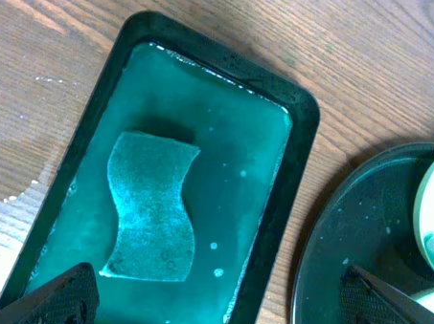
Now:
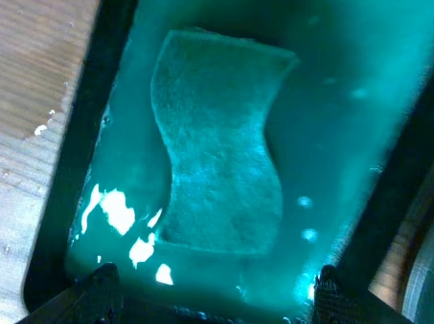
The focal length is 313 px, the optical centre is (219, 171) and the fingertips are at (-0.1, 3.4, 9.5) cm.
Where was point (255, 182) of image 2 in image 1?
[177, 228]
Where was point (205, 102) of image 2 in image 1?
[143, 174]
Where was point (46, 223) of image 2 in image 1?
[19, 263]
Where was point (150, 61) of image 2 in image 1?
[108, 149]
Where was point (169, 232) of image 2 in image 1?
[114, 266]
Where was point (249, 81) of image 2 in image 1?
[171, 162]
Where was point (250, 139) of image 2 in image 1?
[173, 199]
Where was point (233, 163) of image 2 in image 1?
[161, 214]
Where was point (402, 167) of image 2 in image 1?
[272, 219]
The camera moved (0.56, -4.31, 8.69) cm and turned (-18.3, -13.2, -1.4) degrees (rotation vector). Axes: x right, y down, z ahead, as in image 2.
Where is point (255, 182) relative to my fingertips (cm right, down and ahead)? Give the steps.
Same point in image 1: (177, 228)
Lens distortion: small
Corrected for the turn = (177, 228) rotated by (18.3, 13.2, 1.4) degrees = (250, 127)
Shift in y = 127 − 182 = -55 px
Pixels from centre = 127 − 171 = -44 px
Depth = (focal length × move down − pixels from centre × move ahead) / shift = (313 × (-4.31) − (-44) × 8.69) / (-55) = (-1349.03 − (-382.36)) / (-55) = -966.67 / (-55) = 17.6 cm
Right of the camera = (x − centre x) × depth / focal length = (255 − 219) × 17.6 / 313 = 2.0 cm
Down from the camera = (y − centre y) × depth / focal length = (182 − 171) × 17.6 / 313 = 0.6 cm
Offset = (right, down, depth) − fingertips = (2.0, 0.6, 17.6) − (-0.1, 3.4, 9.5) = (2.1, -2.8, 8.1) cm
Is that point where the fingertips would close? no
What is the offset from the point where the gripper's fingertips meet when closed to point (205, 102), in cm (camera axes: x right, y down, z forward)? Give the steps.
Same point in image 1: (143, 174)
Lens distortion: small
Corrected for the turn = (143, 174) rotated by (18.3, 13.2, 1.4) degrees = (216, 71)
Shift in y = 71 − 102 = -31 px
Pixels from centre = 71 − 171 = -100 px
Depth = (focal length × move down − pixels from centre × move ahead) / shift = (313 × (-4.31) − (-100) × 8.69) / (-31) = (-1349.03 − (-869)) / (-31) = -480.03 / (-31) = 15.5 cm
Right of the camera = (x − centre x) × depth / focal length = (205 − 219) × 15.5 / 313 = -0.7 cm
Down from the camera = (y − centre y) × depth / focal length = (102 − 171) × 15.5 / 313 = -3.4 cm
Offset = (right, down, depth) − fingertips = (-0.7, -3.4, 15.5) − (-0.1, 3.4, 9.5) = (-0.6, -6.8, 6.0) cm
Is that point where the fingertips would close? no
